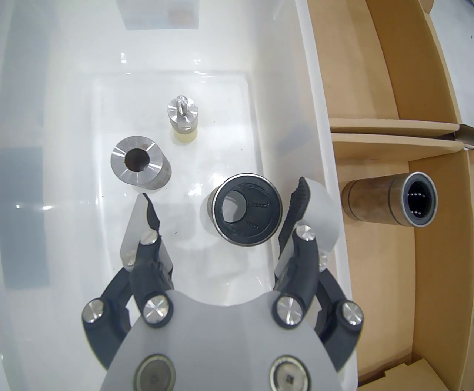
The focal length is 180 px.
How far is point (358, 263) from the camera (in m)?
0.214
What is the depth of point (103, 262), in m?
0.171
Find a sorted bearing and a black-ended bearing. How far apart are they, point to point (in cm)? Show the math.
Sorted bearing: at (392, 200), depth ≈ 15.3 cm
Black-ended bearing: at (243, 214), depth ≈ 19.4 cm
Difference in the image plane ≈ 13.5 cm
Depth difference = 19.4 - 15.3 = 4.1 cm
Distance = sqrt(difference in the image plane^2 + depth difference^2) = sqrt(13.5^2 + 4.1^2) = 14.1 cm
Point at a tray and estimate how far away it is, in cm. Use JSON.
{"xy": [314, 110], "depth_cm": 10.9}
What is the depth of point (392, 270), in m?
0.222
